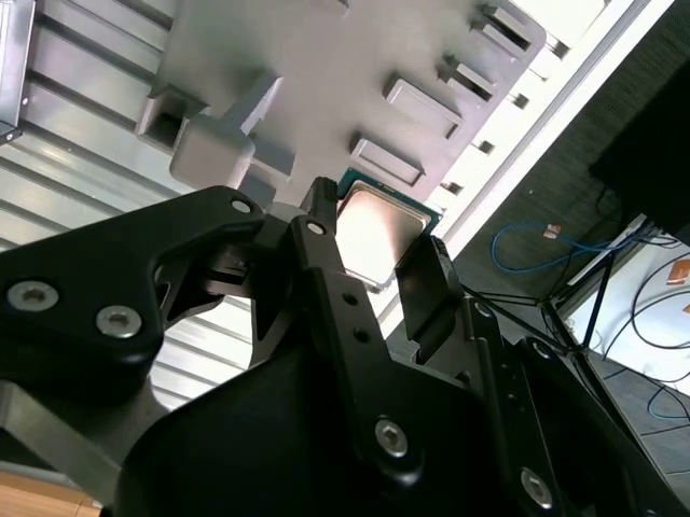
The difference in camera distance, pixel column 28, row 501 minus pixel column 54, row 130, is 501 millimeters.
distance from pixel column 54, row 130 to pixel column 617, row 151 is roughly 1296 millimeters
The distance from the camera to pixel column 375, row 116 is 308 millimeters.
The depth of pixel column 113, row 170 exceeds that of pixel column 162, row 101 by 55 millimeters.
The depth at pixel column 617, row 151 is 1159 millimeters.
